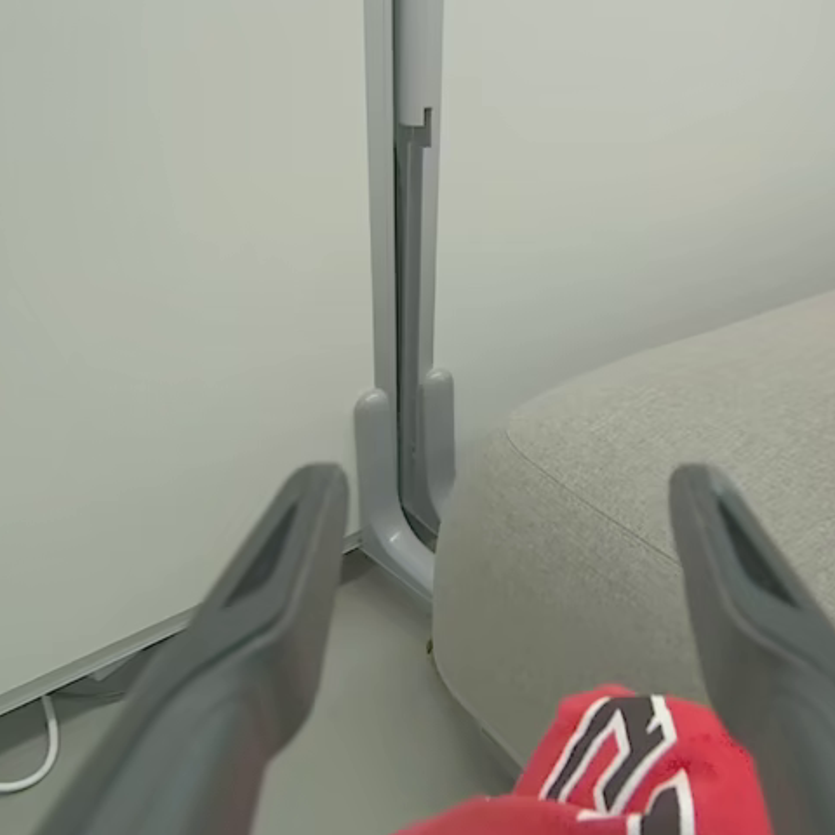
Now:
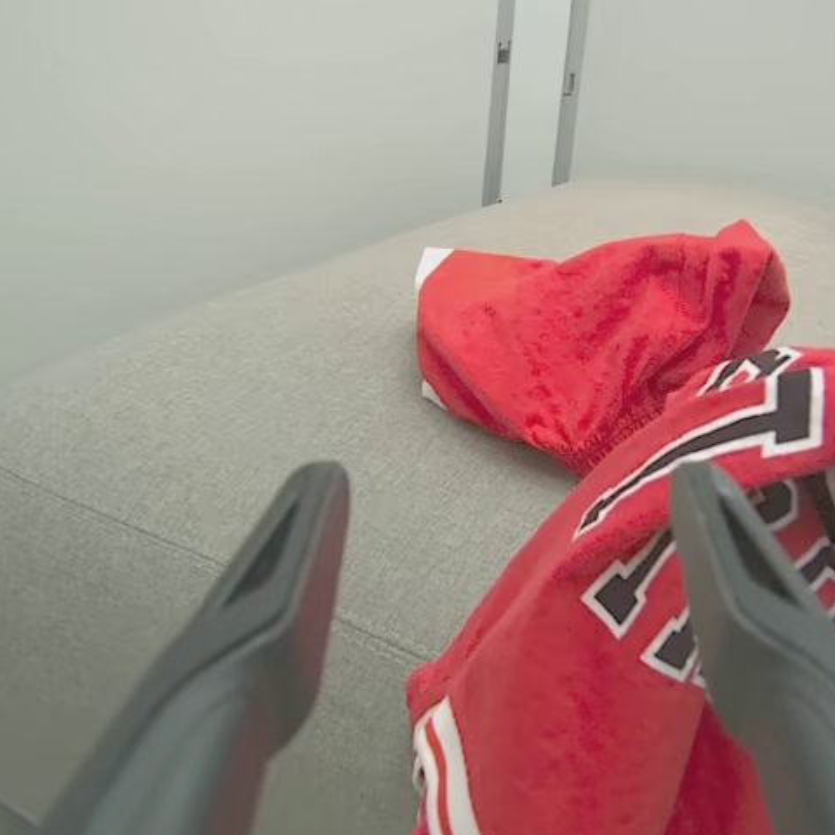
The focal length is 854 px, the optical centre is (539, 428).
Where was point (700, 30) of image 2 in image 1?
out of view
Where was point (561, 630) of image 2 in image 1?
moved
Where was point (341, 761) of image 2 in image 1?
hidden
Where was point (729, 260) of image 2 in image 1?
out of view
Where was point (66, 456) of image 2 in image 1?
[595, 473]
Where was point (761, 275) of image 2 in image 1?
out of view
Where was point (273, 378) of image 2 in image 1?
[765, 434]
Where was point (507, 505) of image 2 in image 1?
out of view
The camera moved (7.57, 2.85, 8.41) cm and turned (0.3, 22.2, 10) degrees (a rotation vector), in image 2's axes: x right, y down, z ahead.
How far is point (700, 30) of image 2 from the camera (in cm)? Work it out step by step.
Same point in image 1: out of view, so can't triangulate
Depth ≈ 135.7 cm
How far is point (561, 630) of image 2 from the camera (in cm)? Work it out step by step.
Same point in image 1: it moved, so can't triangulate
Depth ≈ 17.3 cm
